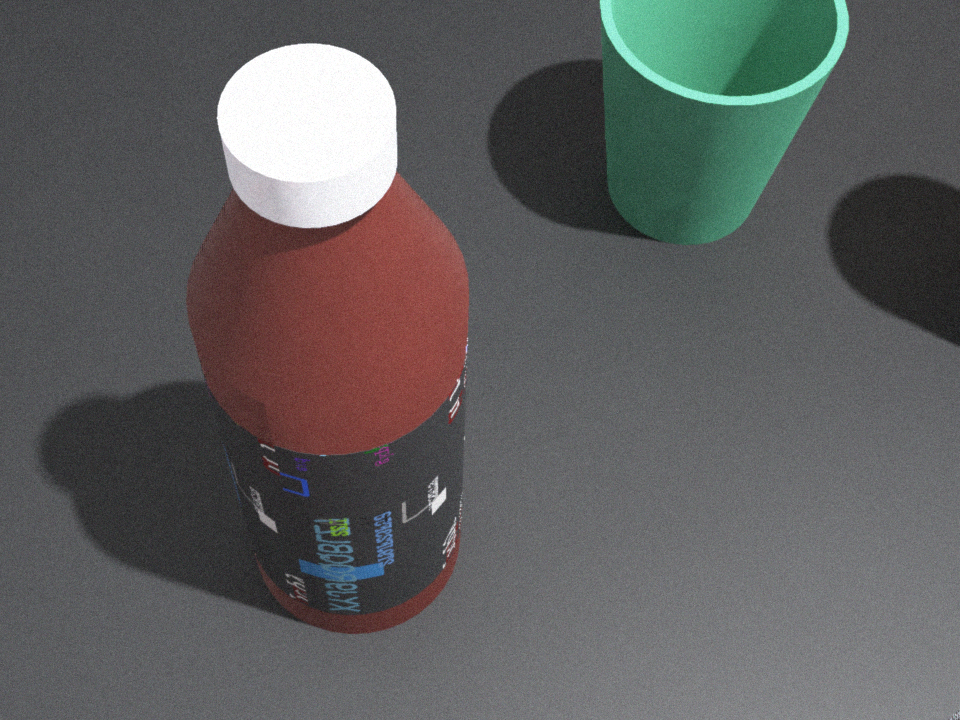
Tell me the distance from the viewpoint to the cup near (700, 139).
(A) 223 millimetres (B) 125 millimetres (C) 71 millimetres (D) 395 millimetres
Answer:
(D) 395 millimetres
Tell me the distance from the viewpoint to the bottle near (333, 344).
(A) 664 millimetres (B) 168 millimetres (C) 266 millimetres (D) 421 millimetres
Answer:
(C) 266 millimetres
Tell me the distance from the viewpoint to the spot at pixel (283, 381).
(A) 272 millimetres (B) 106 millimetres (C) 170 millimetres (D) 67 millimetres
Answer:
(A) 272 millimetres
